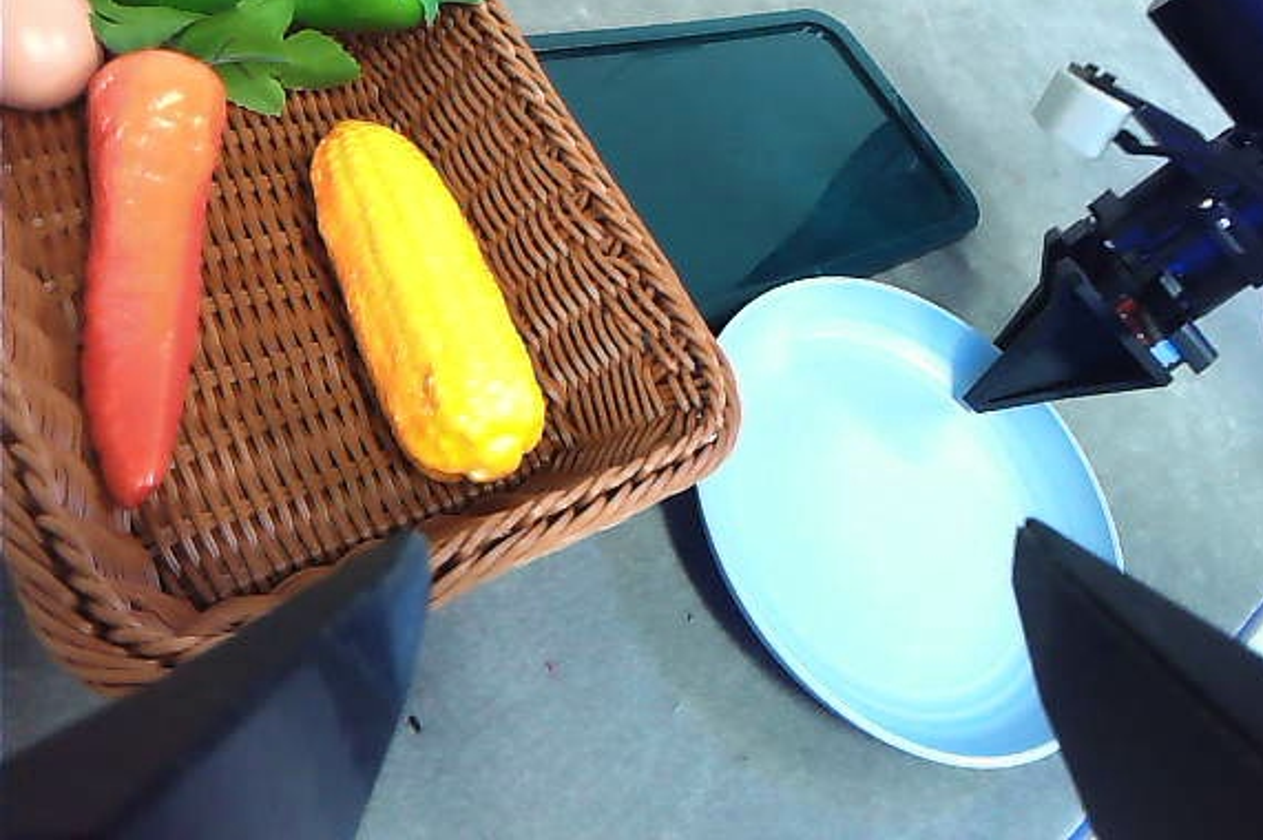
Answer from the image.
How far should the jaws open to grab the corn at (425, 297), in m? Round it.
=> 0.05
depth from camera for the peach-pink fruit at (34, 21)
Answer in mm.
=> 300
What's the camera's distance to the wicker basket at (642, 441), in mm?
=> 319
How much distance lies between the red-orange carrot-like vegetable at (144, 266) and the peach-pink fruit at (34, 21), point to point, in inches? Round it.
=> 3
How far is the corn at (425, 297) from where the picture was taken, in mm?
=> 304
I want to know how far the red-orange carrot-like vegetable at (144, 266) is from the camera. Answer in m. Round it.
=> 0.28
